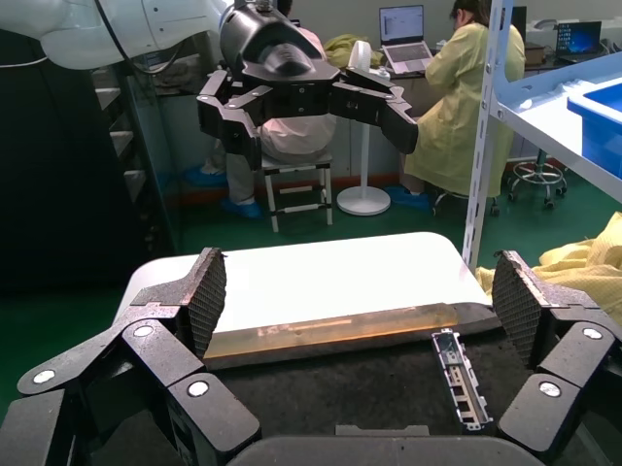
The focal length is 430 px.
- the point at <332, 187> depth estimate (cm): 278
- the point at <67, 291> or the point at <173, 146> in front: point at <67, 291>
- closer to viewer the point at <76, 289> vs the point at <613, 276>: point at <613, 276>
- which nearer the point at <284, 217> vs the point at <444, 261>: point at <444, 261>
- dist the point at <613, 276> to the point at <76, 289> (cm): 221
